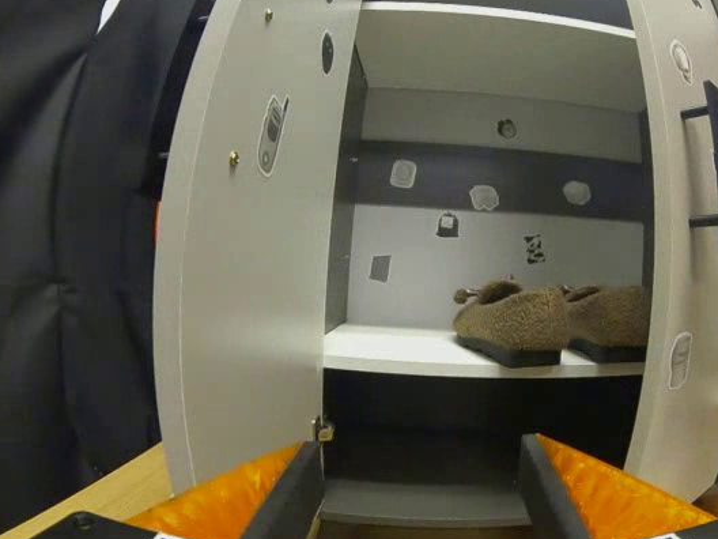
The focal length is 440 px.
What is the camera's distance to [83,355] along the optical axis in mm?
893

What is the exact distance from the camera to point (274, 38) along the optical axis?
21.7 centimetres

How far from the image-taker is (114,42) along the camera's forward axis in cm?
87.6

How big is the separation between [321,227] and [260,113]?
0.588 feet

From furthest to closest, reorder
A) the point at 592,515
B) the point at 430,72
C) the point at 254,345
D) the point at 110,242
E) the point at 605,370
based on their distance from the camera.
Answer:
1. the point at 110,242
2. the point at 430,72
3. the point at 605,370
4. the point at 254,345
5. the point at 592,515

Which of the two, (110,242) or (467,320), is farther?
(110,242)

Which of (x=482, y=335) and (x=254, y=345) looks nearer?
(x=254, y=345)

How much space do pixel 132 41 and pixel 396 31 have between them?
2.742 ft

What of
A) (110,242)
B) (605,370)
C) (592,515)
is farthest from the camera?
(110,242)

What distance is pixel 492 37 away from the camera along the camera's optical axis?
46.6cm

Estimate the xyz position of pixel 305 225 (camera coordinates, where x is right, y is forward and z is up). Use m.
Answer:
(-0.043, 0.342, 0.039)

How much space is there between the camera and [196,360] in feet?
0.587

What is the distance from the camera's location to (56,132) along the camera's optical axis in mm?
810

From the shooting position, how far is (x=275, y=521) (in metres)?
0.100

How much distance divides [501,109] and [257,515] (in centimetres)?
69.4

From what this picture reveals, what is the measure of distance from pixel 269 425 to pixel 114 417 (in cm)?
94.0

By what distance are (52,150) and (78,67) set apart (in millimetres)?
261

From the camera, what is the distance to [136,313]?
3.133 ft

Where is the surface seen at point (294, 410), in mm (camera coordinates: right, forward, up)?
(-54, 332, -128)

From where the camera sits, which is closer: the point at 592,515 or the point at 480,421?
the point at 592,515

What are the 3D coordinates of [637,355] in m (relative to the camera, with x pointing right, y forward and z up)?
(0.271, 0.360, -0.102)

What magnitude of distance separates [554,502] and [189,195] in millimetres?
175

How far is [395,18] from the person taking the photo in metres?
0.456
